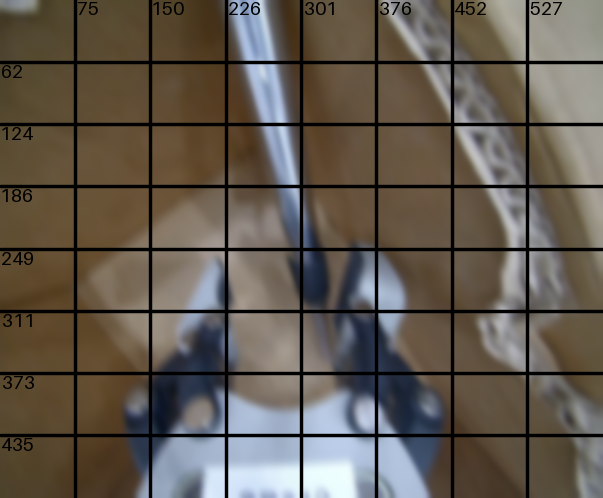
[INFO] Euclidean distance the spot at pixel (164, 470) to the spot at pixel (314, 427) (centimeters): 3.8
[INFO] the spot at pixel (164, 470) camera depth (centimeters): 5.3
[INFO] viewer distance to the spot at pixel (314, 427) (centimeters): 5.9
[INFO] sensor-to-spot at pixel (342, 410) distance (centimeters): 6.2
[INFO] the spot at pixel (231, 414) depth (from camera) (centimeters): 6.2
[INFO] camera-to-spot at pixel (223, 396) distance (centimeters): 6.5
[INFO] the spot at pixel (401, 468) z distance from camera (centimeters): 5.4
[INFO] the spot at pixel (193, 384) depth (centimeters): 6.9
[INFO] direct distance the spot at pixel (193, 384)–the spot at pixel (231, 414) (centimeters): 1.5
